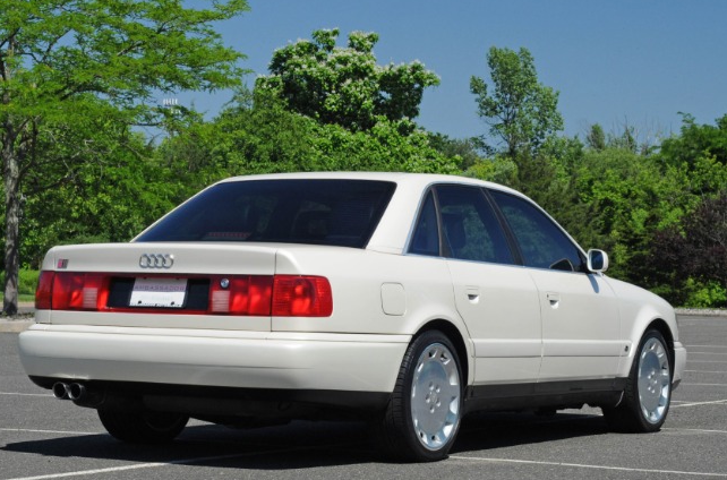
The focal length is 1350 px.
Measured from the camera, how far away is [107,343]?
713cm

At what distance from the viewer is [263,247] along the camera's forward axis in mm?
6988

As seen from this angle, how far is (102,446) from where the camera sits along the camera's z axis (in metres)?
8.04

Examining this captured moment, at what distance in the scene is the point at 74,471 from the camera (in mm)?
6831

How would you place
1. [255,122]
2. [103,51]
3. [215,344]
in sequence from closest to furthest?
[215,344] → [103,51] → [255,122]

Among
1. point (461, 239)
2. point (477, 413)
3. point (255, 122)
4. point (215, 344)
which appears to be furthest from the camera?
point (255, 122)

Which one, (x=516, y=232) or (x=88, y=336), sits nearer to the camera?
(x=88, y=336)

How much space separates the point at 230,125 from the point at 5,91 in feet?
19.5

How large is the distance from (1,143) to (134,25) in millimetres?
4828

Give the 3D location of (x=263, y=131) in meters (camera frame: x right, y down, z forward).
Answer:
(-4.49, -4.85, 60.25)

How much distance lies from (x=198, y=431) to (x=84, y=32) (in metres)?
22.9

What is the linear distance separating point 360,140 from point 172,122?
33.6m

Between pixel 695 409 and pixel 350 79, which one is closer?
pixel 695 409

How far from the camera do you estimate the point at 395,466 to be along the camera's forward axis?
23.8ft

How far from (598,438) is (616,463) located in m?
1.56

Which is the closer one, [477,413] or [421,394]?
[421,394]

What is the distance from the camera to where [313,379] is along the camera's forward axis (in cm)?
674

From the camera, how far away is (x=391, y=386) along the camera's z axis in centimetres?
708

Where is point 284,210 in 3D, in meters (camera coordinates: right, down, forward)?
(-0.46, -0.18, 7.92)

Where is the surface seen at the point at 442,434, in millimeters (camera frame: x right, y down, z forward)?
(441, 1088, 7548)

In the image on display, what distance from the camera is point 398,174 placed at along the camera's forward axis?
26.2 feet

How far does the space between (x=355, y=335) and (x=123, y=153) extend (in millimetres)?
25891

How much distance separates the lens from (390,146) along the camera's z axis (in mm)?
66684
